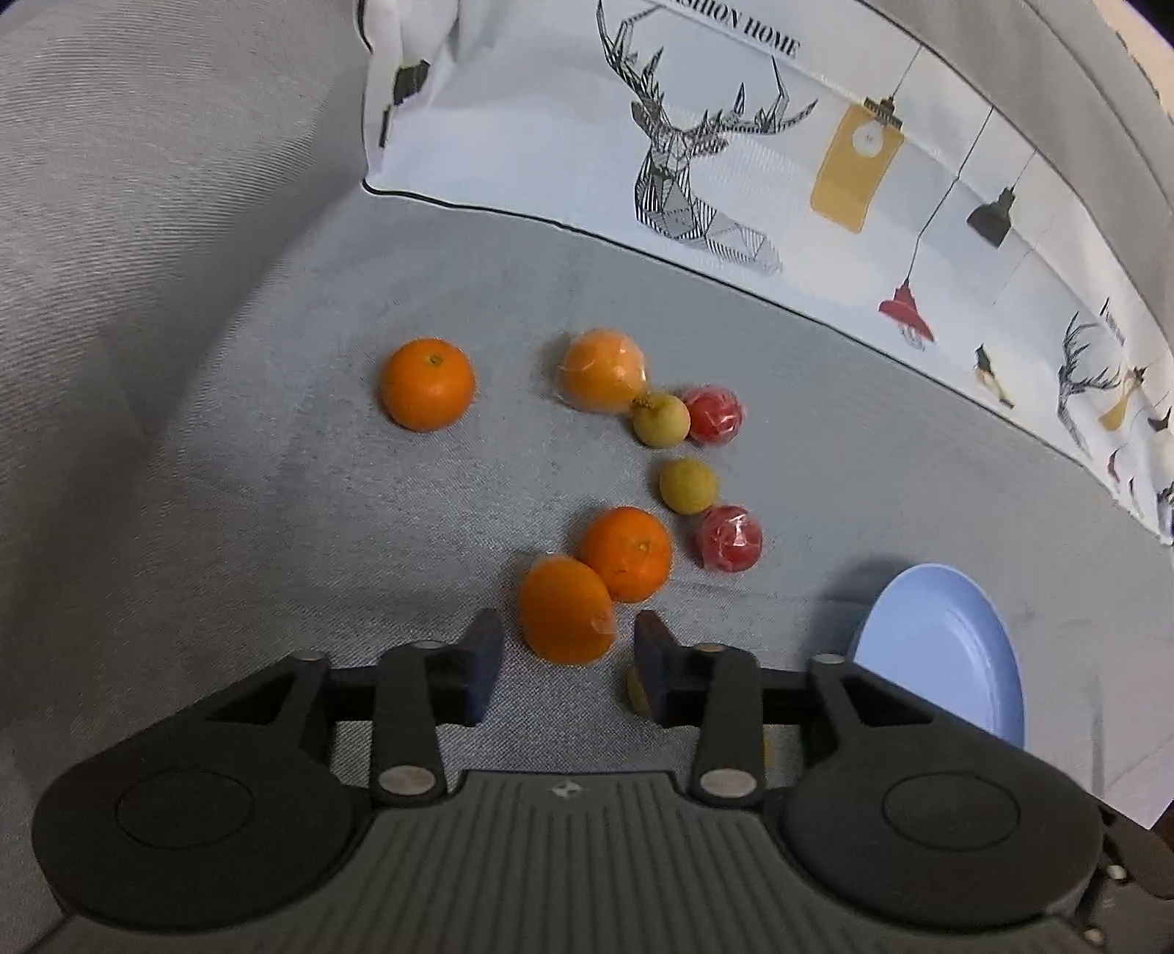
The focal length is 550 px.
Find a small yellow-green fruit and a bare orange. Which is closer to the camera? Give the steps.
Small yellow-green fruit: pixel (660, 420), depth ≈ 25.0 cm
Bare orange: pixel (626, 553), depth ≈ 20.8 cm
Depths: 20.8 < 25.0
Closer to the camera: bare orange
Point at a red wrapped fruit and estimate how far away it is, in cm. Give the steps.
Location: (714, 416)
Edges: (709, 385), (720, 445)
Size in pixels = sqrt((720 - 709)^2 + (445 - 385)^2) = 61 px
Actual size ≈ 3.0 cm
Depth = focal length * actual size / size in pixels = 550 * 3.0 / 61 = 27.0 cm
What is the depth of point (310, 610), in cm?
18.4
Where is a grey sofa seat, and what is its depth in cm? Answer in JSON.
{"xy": [366, 529], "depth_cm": 20.4}
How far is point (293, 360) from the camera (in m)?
0.217
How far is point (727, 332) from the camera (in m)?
0.321
